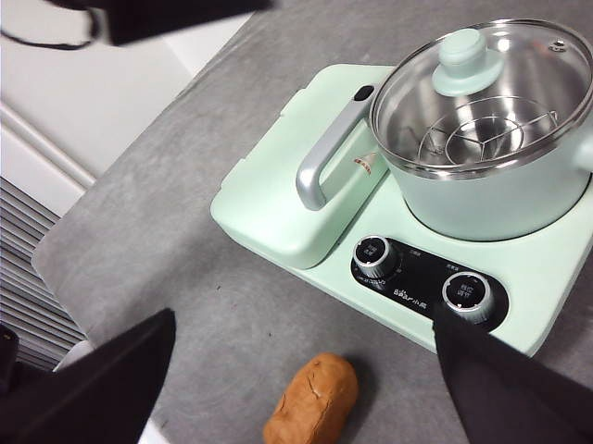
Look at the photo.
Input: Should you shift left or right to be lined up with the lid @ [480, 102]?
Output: right
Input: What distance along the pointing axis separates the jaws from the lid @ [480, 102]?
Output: 9.1in
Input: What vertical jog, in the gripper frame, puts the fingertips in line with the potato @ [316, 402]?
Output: 7.1in down
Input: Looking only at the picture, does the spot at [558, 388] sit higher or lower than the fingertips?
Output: lower
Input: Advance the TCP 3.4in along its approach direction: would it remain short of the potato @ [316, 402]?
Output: yes
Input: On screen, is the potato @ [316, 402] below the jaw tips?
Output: yes
